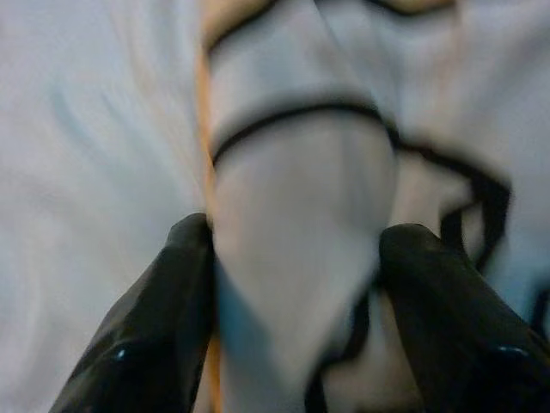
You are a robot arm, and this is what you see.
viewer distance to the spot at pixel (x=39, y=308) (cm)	10.3
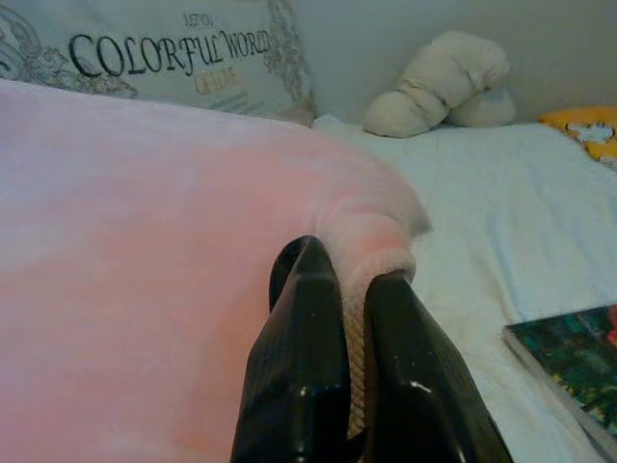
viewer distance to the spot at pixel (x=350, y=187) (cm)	11.8
